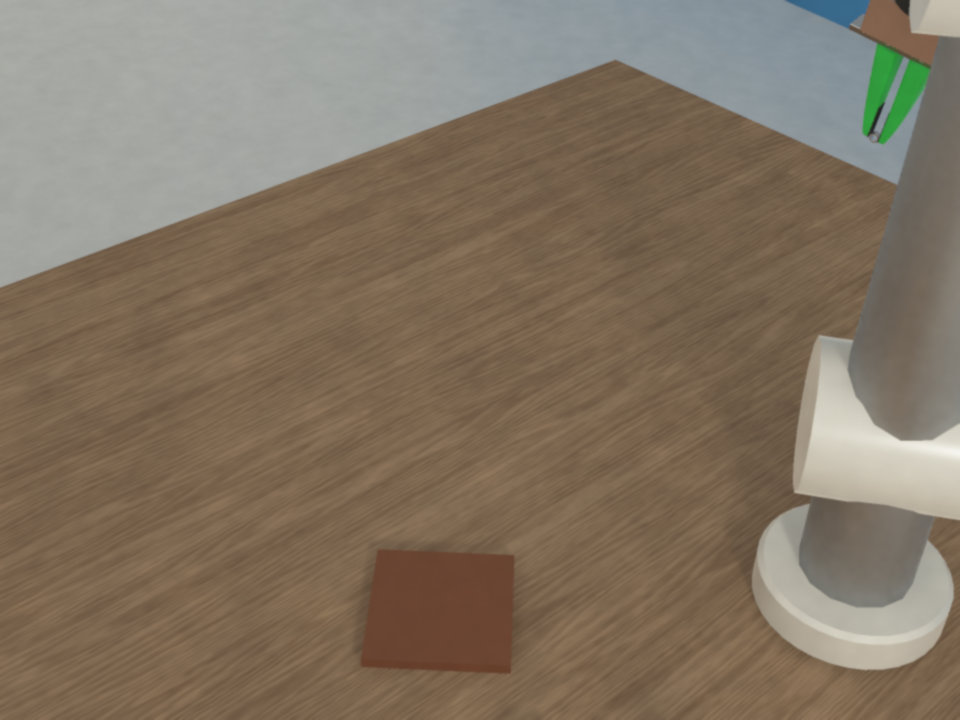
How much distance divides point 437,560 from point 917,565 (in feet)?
1.14

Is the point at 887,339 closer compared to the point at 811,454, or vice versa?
the point at 887,339

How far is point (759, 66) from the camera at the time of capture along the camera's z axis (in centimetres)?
359.5

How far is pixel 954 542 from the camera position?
952mm

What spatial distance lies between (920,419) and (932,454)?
0.093 feet

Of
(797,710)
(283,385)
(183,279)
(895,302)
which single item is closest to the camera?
(895,302)

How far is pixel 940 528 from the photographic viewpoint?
964 millimetres

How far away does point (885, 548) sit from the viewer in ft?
2.68

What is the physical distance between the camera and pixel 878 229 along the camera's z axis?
4.354 feet

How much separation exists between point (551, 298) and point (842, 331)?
0.933ft

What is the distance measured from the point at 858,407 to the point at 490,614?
30.1 cm

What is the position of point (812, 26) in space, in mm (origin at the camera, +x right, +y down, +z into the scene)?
(1055, -1058, 3845)

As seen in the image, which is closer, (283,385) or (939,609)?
(939,609)

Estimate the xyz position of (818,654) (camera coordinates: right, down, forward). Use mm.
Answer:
(238, 207, 852)

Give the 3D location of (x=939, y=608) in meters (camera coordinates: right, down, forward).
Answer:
(0.323, 0.175, 0.852)

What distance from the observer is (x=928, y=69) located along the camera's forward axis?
3.528ft

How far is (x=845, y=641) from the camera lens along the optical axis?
835mm

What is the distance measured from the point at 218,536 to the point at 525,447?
0.27m

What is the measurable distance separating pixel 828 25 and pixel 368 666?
347.4 cm

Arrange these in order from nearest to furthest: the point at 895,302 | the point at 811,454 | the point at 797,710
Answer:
the point at 895,302, the point at 811,454, the point at 797,710

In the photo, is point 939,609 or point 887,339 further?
point 939,609

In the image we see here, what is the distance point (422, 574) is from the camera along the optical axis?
0.91 metres

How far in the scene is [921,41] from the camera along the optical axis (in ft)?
3.48
